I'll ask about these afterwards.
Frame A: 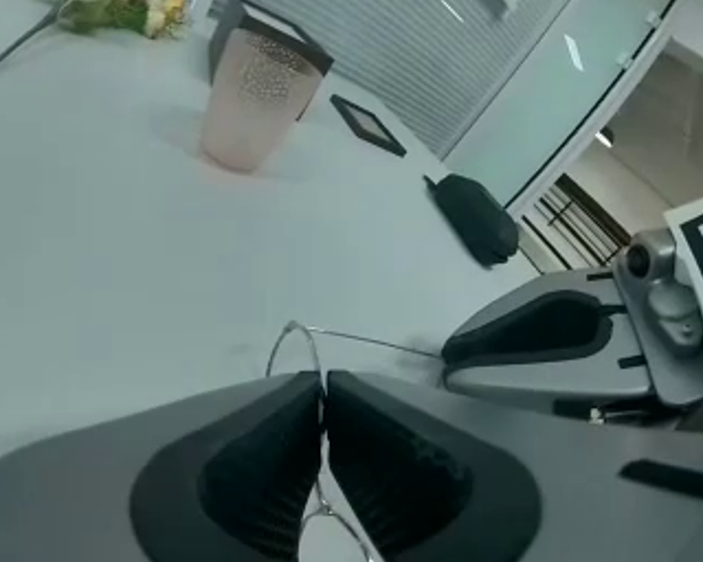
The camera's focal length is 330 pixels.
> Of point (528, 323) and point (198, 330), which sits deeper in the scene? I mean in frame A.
point (528, 323)
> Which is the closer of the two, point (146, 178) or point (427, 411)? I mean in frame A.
point (427, 411)
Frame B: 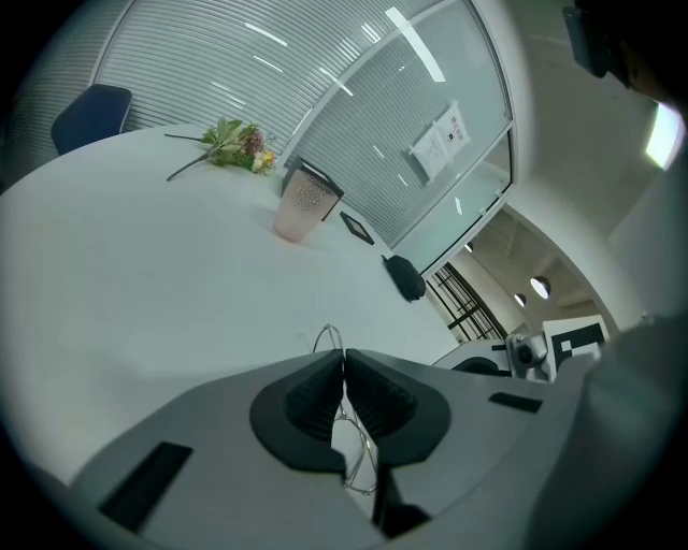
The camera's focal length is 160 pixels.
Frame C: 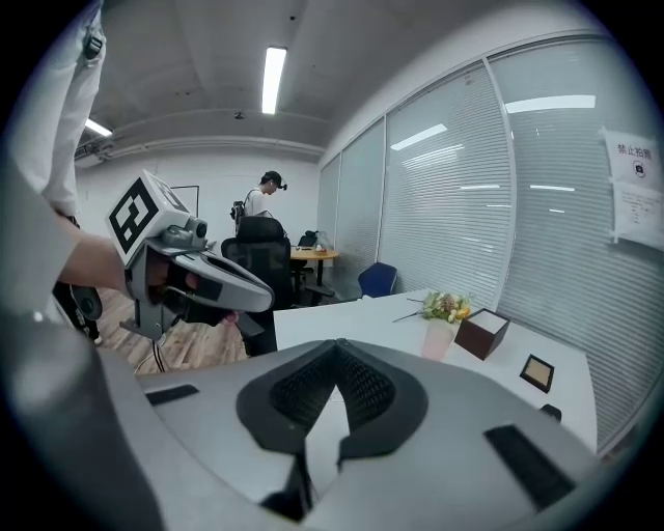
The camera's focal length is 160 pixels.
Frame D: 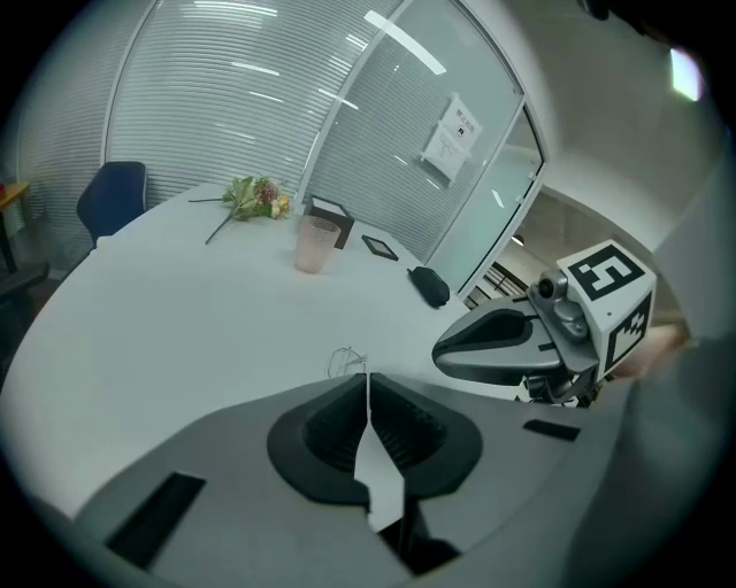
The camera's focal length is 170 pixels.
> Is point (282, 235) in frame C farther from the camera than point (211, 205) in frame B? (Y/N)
Y.
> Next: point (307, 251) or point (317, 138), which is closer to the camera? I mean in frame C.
point (307, 251)
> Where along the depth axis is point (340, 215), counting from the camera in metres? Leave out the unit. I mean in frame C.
2.346
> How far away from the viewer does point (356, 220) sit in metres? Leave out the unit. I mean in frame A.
0.313
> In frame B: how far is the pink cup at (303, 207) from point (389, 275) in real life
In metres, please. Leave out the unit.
0.335
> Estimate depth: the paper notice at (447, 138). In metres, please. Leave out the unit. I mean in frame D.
0.773
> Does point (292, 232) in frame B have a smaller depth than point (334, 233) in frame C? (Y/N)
Y.
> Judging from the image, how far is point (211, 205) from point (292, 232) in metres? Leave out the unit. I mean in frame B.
0.128
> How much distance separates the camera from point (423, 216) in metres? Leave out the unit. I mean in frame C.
1.049
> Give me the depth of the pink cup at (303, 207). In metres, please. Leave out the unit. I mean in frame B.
0.216
